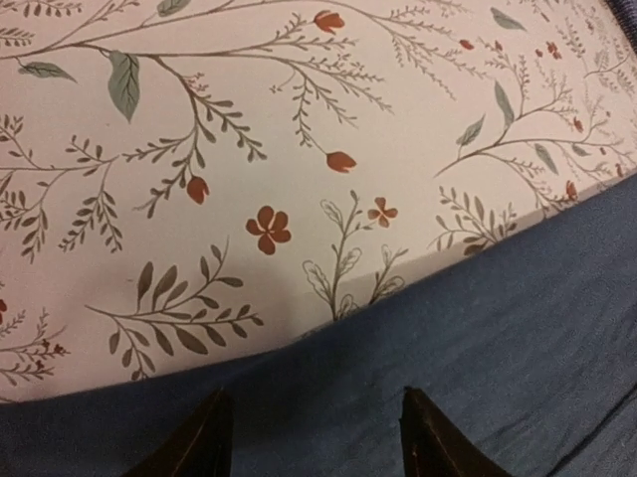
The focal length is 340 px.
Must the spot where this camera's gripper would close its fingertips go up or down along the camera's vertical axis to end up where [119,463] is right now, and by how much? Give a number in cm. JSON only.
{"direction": "down", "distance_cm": 4.0}

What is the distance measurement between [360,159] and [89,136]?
4.50 inches

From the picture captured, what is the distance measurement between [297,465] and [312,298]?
0.069 meters

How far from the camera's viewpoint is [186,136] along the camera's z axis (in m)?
0.123

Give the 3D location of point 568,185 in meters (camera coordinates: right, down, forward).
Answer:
(0.150, -0.029, 0.161)

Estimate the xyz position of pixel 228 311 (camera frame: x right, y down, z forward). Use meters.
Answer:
(-0.032, 0.028, 0.119)

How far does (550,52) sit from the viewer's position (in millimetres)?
177

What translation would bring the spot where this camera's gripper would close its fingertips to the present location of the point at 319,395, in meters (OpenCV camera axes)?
(0.001, 0.009, 0.024)

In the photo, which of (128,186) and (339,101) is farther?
(339,101)

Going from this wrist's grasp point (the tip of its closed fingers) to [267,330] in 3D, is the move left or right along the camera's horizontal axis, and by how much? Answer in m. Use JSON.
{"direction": "left", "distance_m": 0.018}

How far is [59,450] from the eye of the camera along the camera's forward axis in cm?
9.3

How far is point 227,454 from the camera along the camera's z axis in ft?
0.272

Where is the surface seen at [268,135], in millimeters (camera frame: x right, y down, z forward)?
(-19, -39, 129)

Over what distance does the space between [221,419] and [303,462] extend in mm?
54

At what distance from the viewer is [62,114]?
0.371 feet

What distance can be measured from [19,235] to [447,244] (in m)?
0.183

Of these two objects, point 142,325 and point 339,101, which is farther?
point 339,101

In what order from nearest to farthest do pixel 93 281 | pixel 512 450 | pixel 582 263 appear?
1. pixel 93 281
2. pixel 512 450
3. pixel 582 263

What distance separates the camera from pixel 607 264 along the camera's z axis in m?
0.160

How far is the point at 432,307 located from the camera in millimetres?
132

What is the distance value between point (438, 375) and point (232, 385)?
3.29 inches

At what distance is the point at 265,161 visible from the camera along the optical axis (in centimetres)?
12.8

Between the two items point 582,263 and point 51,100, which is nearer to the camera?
point 51,100

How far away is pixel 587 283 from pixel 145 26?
0.892 ft

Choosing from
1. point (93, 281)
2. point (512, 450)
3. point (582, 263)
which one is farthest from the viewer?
point (582, 263)

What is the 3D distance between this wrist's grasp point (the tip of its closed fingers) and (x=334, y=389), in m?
0.027

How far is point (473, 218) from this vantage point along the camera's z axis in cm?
14.3
